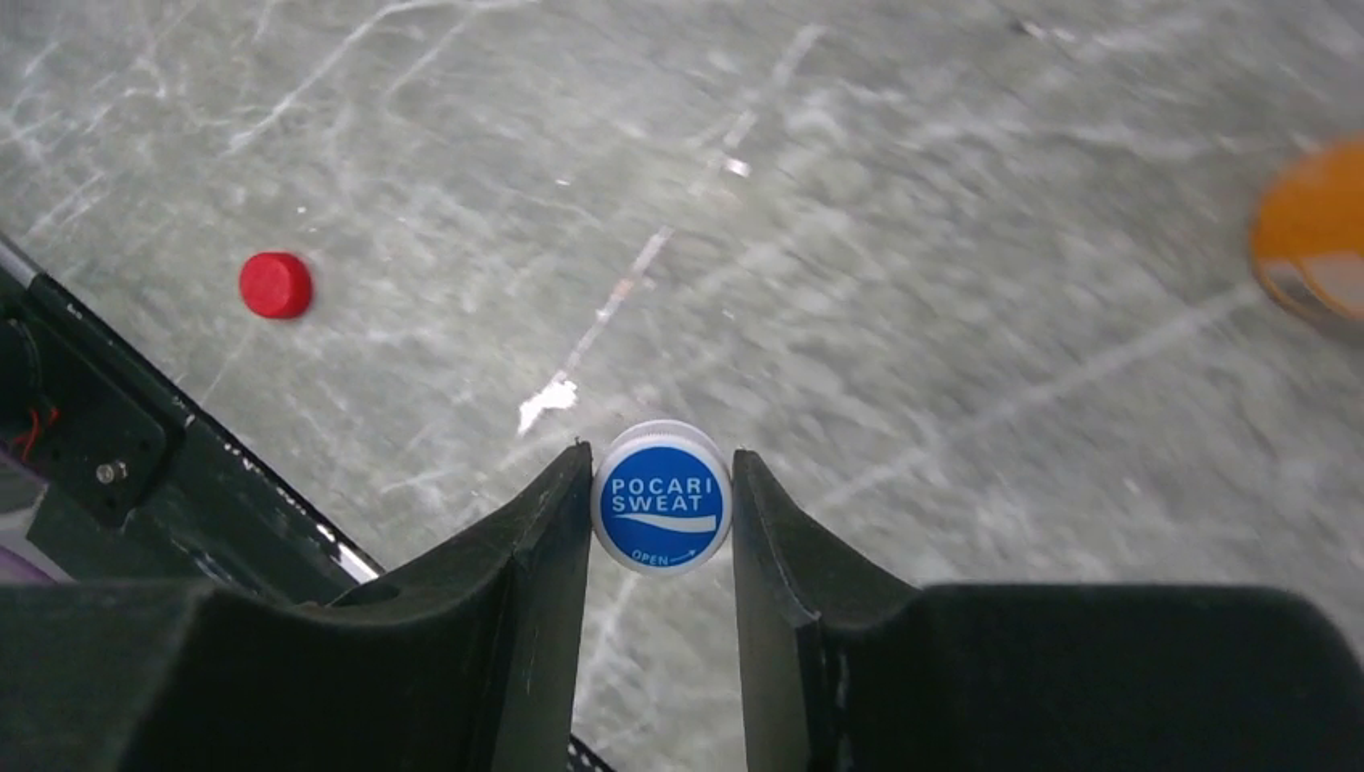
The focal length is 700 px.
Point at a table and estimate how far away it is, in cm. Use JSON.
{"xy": [901, 211], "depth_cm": 27.8}
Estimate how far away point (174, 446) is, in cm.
35.7
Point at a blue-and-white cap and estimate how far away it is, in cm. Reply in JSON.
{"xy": [660, 500], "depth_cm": 13.2}
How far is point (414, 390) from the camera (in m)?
0.329
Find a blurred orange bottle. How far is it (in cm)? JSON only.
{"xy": [1310, 242], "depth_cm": 22.0}
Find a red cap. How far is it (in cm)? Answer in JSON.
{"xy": [275, 285], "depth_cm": 32.4}
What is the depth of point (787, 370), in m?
0.294
